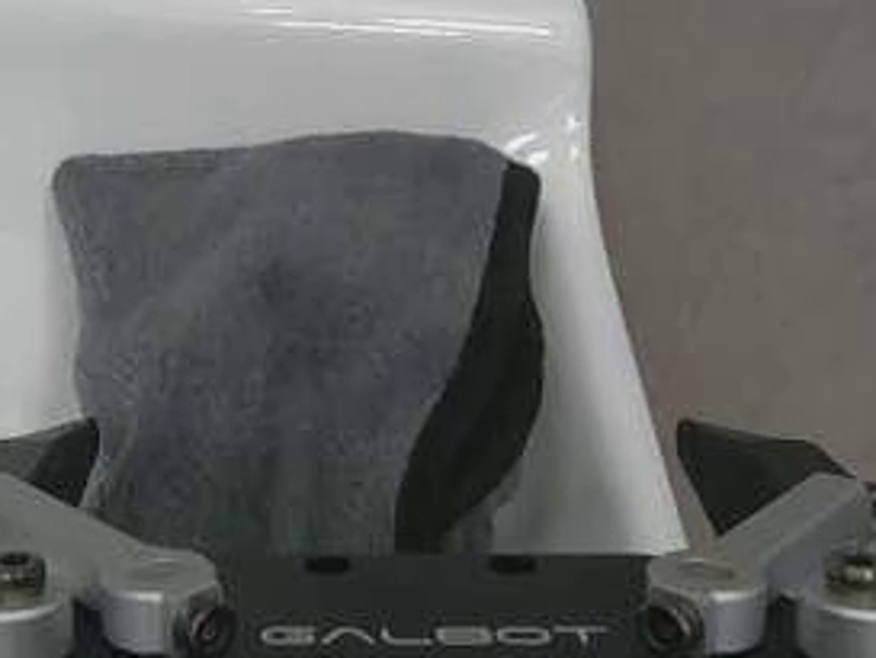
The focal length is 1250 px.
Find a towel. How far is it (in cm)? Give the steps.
Pixel: (296, 332)
Endpoints: (74, 359), (542, 335)
Size in pixels = sqrt((542 - 74)^2 + (359 - 335)^2) = 469 px
Real size ≈ 8.6 cm
Distance from the camera = focal length * real size / size in pixels = 1250 * 8.6 / 469 = 22.9 cm
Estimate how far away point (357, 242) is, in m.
0.234
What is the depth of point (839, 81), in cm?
35.6
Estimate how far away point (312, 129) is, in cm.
28.8
